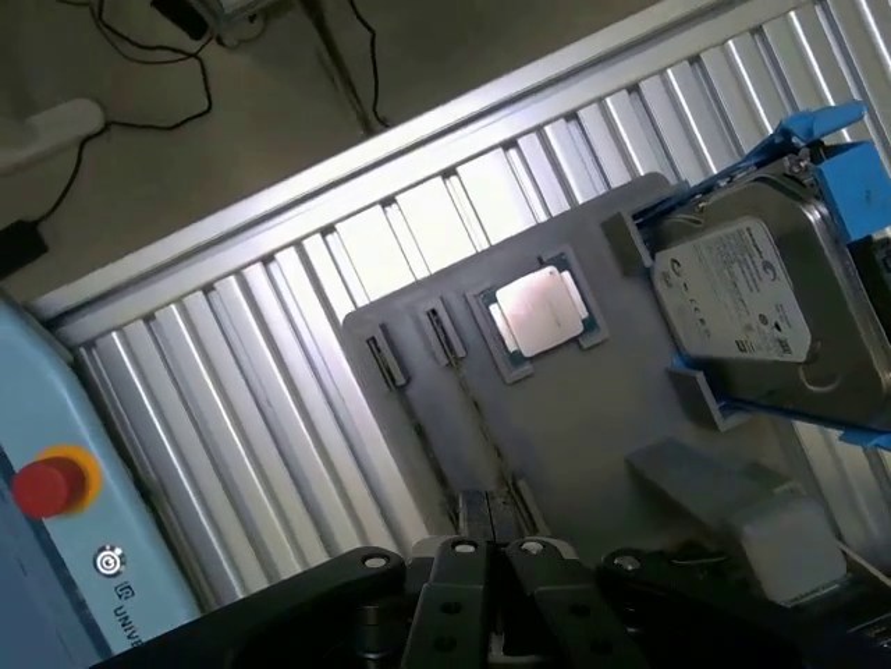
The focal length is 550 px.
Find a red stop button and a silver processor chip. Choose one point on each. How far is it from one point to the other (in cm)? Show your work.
Red stop button: pixel (49, 482), depth ≈ 26.9 cm
Silver processor chip: pixel (542, 311), depth ≈ 30.4 cm
Difference in the image plane ≈ 26.5 cm
Depth difference = 30.4 − 26.9 = 3.5 cm
Straight-line distance = √(difference in the image plane² + depth difference²) = √(26.5² + 3.5²) = 26.7 cm
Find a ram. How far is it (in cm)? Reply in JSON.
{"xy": [448, 397], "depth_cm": 31.9}
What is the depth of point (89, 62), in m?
1.180
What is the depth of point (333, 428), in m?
0.328
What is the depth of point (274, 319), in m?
0.329
